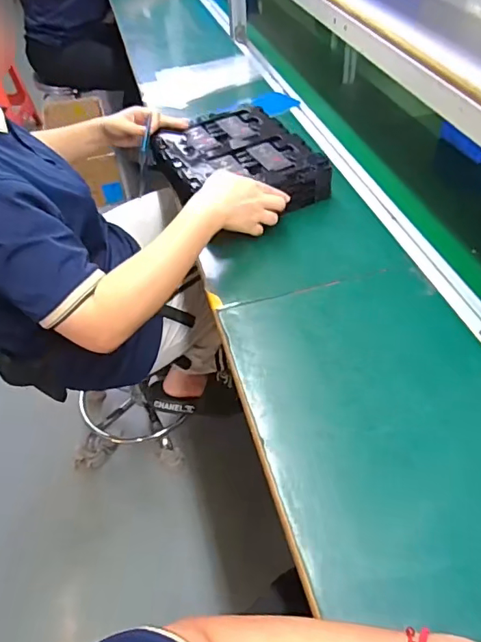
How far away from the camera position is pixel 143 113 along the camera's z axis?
0.894 metres

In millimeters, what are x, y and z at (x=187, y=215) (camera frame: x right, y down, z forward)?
(-70, -141, 664)

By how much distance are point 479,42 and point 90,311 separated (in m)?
0.856

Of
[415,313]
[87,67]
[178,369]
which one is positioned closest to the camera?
[415,313]

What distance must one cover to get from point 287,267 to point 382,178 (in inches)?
11.88

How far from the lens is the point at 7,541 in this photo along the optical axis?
1349 millimetres

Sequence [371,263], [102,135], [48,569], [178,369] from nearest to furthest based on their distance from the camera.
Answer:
[371,263] → [102,135] → [178,369] → [48,569]

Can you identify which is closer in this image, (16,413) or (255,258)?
(255,258)

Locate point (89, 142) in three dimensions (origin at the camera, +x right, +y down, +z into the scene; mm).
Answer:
(-289, -341, 957)

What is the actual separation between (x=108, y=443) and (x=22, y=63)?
195.2cm

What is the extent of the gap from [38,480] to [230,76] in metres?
1.254

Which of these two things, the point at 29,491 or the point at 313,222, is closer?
the point at 313,222

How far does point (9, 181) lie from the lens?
0.605 metres

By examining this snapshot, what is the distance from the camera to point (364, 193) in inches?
32.97

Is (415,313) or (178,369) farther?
(178,369)

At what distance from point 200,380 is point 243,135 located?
60.1 cm

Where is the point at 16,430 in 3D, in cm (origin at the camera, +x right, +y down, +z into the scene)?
(-61.6, 30.0, 138.4)

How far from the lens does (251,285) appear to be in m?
0.739

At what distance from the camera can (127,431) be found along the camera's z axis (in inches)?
52.32

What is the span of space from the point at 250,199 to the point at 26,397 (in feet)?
3.295

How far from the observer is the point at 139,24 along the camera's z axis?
1.990 meters

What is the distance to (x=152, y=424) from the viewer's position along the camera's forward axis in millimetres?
1291

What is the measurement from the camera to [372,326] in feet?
2.086
